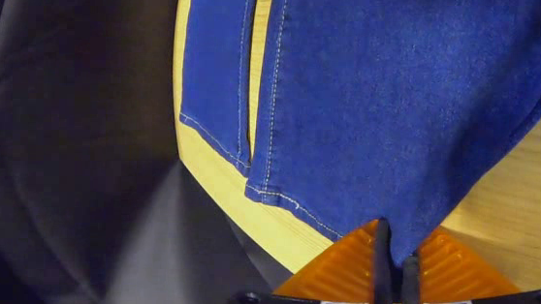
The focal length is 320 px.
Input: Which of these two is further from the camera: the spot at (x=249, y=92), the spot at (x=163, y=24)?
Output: the spot at (x=163, y=24)
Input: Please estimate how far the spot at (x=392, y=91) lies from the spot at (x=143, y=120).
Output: 15.9 inches
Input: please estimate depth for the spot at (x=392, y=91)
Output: 4.7 inches
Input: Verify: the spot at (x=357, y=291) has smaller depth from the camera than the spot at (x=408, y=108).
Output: yes
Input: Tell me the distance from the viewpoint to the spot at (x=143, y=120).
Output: 17.3 inches
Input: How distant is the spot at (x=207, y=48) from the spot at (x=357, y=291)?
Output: 11.1 inches
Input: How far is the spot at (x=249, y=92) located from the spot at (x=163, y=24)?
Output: 10.3 inches
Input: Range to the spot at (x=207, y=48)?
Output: 11.7 inches
